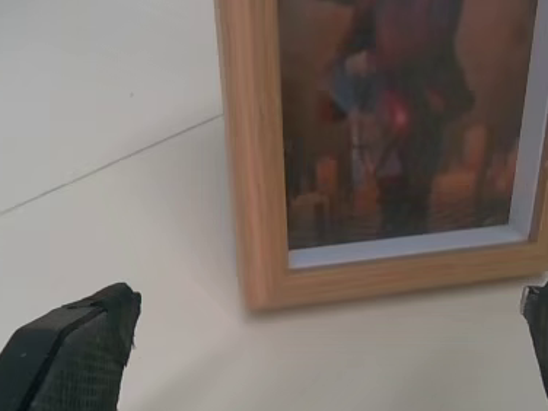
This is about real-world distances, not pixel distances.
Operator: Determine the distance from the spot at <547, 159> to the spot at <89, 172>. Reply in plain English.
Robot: The direct distance between the spot at <547, 159> and the spot at <89, 172> works out to 19.9 centimeters.
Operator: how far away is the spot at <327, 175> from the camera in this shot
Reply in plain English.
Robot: The estimated depth of the spot at <327, 175> from the camera is 20.6 centimeters.
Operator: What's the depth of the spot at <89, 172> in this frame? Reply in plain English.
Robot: In camera coordinates, the spot at <89, 172> has a depth of 27.8 centimeters.
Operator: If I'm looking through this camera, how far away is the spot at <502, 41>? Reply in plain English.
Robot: The estimated depth of the spot at <502, 41> from the camera is 19.7 centimeters.
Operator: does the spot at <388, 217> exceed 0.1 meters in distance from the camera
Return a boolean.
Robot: True
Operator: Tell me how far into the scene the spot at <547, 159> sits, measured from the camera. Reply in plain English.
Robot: From the lens, the spot at <547, 159> is about 20.7 centimeters away.
